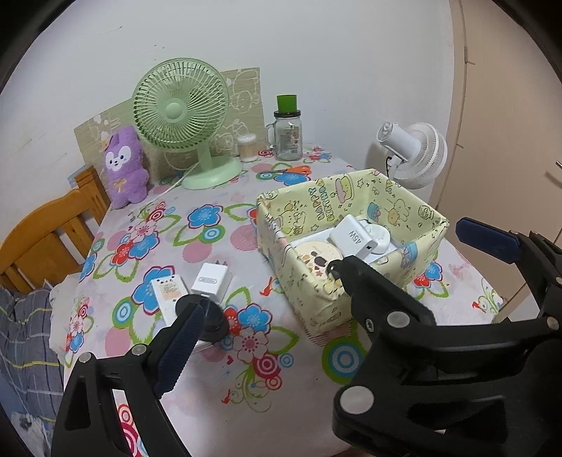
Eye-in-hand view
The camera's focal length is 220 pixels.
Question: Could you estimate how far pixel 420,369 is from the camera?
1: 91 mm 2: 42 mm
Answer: 2: 42 mm

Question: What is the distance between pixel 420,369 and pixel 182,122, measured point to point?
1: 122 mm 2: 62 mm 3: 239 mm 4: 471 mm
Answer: 4: 471 mm

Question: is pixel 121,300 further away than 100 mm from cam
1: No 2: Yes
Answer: 2: Yes

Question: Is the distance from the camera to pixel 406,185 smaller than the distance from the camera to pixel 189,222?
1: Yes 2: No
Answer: 2: No

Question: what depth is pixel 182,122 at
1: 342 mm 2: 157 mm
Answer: 1: 342 mm

